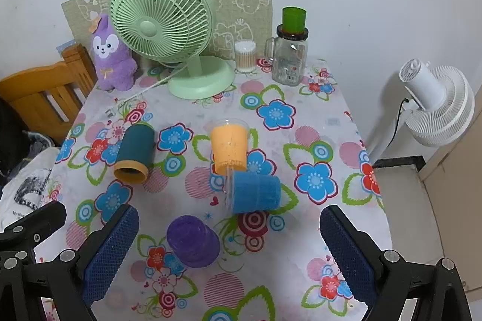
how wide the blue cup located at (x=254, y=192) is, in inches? 2.3 in
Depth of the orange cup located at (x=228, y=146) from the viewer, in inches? 14.7 in
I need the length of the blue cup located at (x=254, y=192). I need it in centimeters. 8.1 cm
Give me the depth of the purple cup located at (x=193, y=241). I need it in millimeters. 263 mm
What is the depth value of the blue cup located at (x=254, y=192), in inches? 12.5 in
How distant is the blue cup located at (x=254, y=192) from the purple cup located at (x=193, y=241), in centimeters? 11.0 cm
